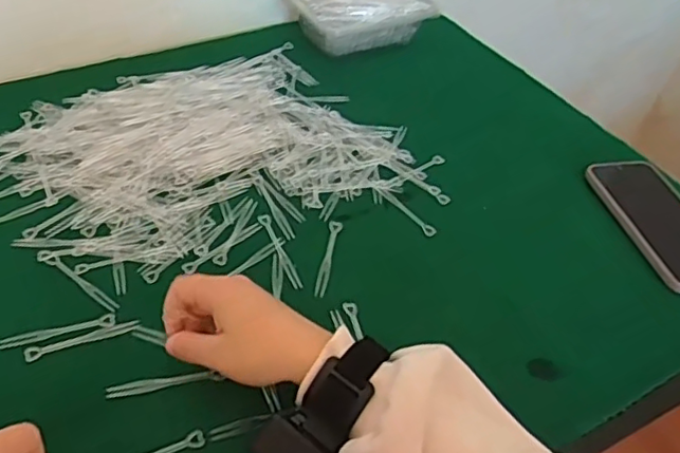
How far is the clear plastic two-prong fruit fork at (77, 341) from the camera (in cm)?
50.1
